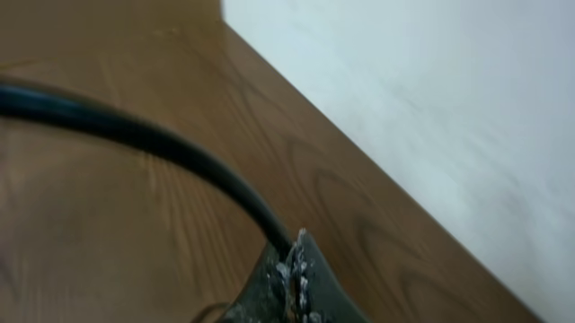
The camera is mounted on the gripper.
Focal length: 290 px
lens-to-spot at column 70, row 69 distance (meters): 0.680
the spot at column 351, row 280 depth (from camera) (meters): 0.381
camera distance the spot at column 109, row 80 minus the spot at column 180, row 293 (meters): 0.291
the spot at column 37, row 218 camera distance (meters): 0.427
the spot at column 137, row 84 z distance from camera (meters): 0.645
